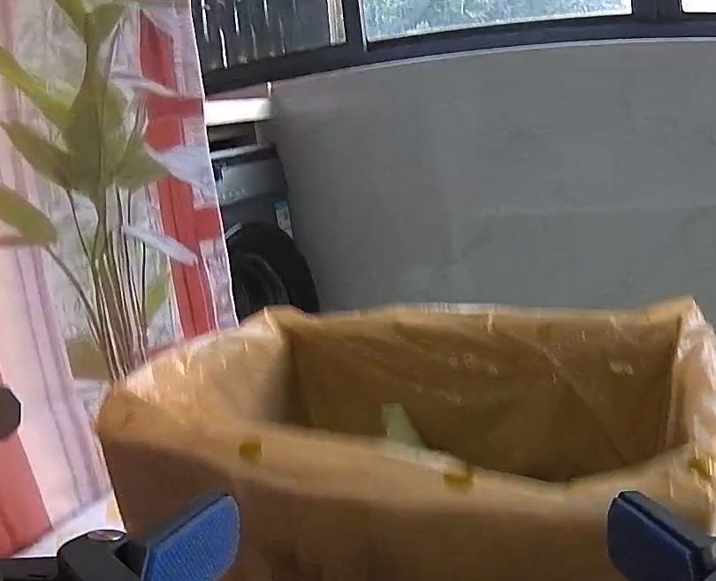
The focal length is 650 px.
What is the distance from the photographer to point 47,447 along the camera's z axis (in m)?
0.67

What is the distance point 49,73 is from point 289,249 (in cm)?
84.7

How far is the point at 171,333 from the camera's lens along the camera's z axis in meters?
0.84

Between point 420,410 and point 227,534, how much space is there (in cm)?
33.7

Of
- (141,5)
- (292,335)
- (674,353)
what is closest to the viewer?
(674,353)

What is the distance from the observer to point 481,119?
1407 millimetres

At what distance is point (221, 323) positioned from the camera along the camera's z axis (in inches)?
36.28

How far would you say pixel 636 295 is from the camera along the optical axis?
137.6 cm

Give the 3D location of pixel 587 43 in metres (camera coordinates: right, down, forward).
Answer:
(0.475, -0.534, 1.280)

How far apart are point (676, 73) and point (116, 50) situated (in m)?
1.08

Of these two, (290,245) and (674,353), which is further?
(290,245)

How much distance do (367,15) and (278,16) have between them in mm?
284

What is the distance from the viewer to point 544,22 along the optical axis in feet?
4.66

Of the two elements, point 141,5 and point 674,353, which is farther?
point 141,5

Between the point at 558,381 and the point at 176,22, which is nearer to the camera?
the point at 558,381

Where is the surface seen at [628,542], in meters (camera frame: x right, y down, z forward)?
(0.047, 0.044, 0.103)

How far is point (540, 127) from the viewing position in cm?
136.2

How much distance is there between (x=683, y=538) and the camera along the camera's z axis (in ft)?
0.28

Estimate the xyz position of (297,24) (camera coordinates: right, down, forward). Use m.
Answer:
(-0.174, -0.725, 1.698)

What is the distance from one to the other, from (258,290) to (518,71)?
0.73m

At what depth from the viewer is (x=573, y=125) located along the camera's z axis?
1.33 metres

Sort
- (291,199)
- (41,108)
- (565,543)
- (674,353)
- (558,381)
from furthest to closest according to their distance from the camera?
(291,199) > (41,108) > (558,381) > (674,353) > (565,543)

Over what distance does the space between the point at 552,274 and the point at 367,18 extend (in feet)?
2.59
